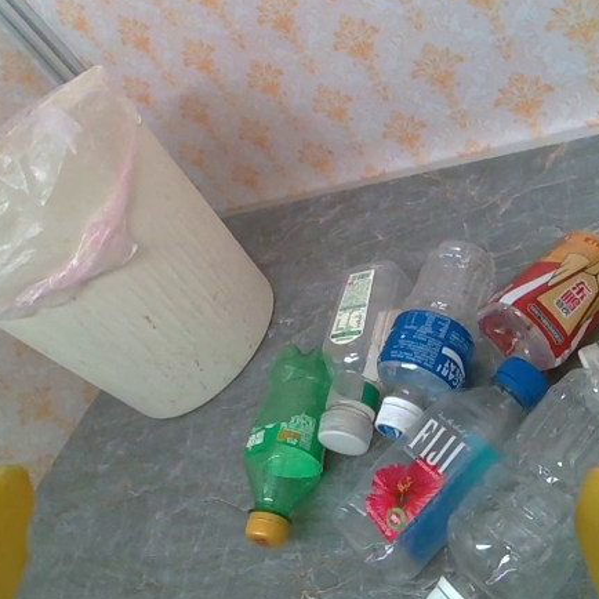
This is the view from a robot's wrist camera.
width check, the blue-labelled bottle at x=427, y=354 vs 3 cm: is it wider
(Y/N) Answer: Y
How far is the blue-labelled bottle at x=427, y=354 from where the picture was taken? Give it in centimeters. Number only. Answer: 37.7
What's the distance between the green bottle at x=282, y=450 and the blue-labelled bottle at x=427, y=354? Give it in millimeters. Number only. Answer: 128
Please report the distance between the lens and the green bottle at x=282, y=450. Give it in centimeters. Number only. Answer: 40.0
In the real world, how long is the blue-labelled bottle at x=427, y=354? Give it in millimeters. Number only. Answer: 162
